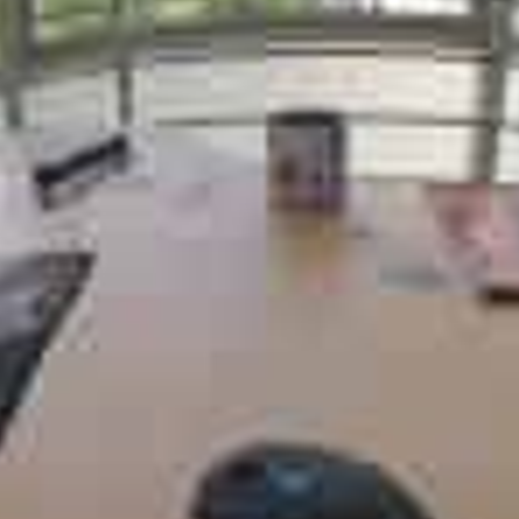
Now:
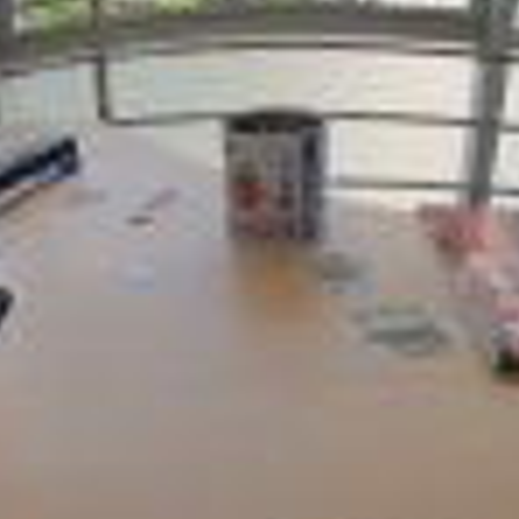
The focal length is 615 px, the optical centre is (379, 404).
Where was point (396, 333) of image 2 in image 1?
[406, 275]
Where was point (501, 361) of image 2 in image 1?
[486, 292]
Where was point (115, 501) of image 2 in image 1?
[201, 383]
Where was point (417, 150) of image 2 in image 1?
[424, 149]
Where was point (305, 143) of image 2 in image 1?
[331, 136]
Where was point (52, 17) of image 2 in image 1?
[74, 27]
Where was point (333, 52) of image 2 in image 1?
[342, 58]
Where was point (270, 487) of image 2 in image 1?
[316, 371]
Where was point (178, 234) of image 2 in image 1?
[228, 210]
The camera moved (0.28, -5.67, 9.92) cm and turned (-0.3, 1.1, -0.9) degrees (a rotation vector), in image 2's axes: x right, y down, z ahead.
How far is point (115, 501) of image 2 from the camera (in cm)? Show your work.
In image 1: (201, 383)
Lens distortion: too large to triangulate
Estimated depth ≈ 24.2 cm
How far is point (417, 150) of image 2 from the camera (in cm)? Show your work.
In image 1: (424, 149)
Lens distortion: too large to triangulate
Estimated depth ≈ 173.4 cm
